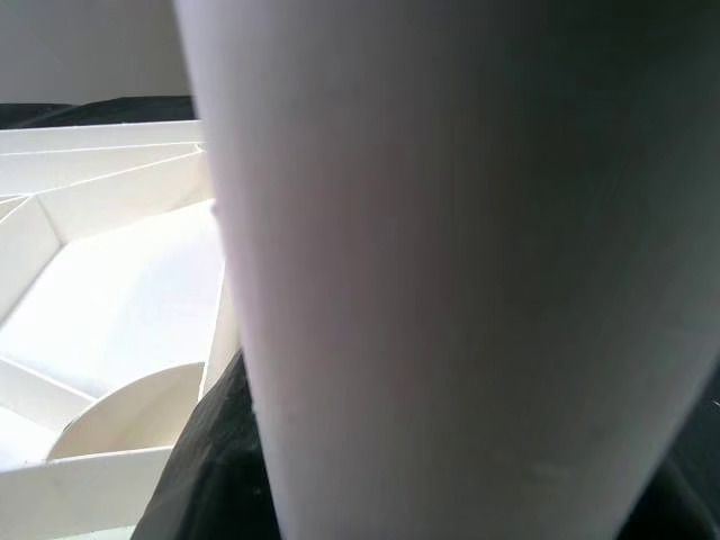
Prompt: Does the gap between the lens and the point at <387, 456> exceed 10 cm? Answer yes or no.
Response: No.

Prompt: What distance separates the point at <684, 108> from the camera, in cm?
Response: Maybe 4.5 cm.

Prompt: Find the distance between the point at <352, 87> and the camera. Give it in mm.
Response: I'd say 50 mm.

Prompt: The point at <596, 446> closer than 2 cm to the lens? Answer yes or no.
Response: No.

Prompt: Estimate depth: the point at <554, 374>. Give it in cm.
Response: About 5.3 cm from the camera.

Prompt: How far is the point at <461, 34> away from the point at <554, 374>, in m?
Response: The distance is about 0.039 m.

